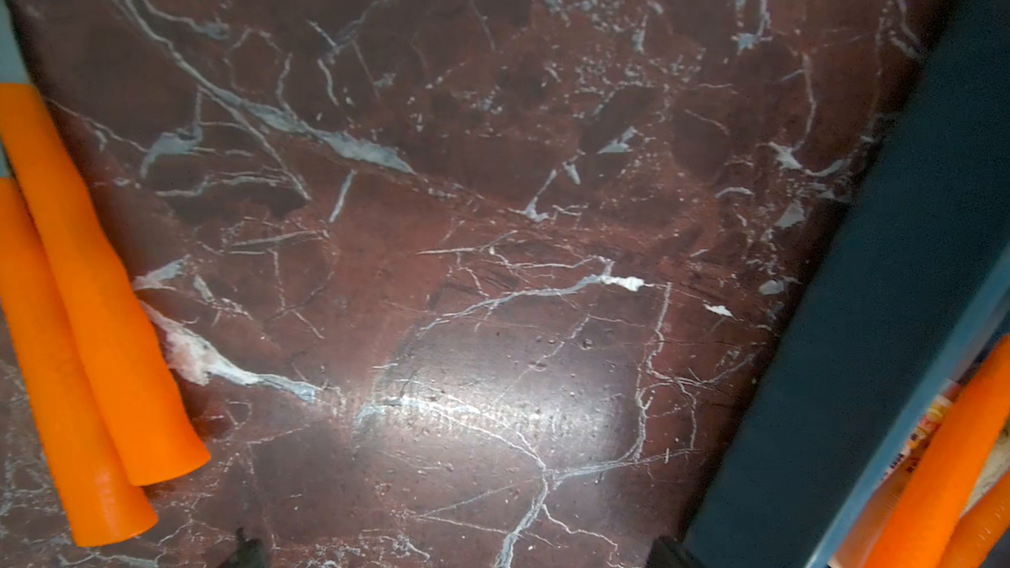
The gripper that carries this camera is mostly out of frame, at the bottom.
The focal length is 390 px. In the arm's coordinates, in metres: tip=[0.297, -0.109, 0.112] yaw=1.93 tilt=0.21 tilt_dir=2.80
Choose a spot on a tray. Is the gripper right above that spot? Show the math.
Tray: pixel (838, 362)
Spot straight below the gripper: (431, 382)
Error right in the image: about 0.161 m
Error up in the image: about 0.021 m
Image right, in the arm's axes = (cos(yaw), sin(yaw)) = (cos(1.93), sin(1.93)) = (-0.352, 0.936)
Image up, in the arm's axes = (-sin(yaw), cos(yaw)) = (-0.936, -0.352)
Move = error right * image right + error up * image up = 0.161 * (-0.352, 0.936) + 0.021 * (-0.936, -0.352) = (-0.076, 0.143) m
Target = tip + move = (0.297, -0.109) + (-0.076, 0.143) = (0.221, 0.034) m
Distance to move = sqrt((-0.076)^2 + 0.143^2) = 0.162 m
Lined up (within 0.02 m)? 0.162 >= 0.02, so no
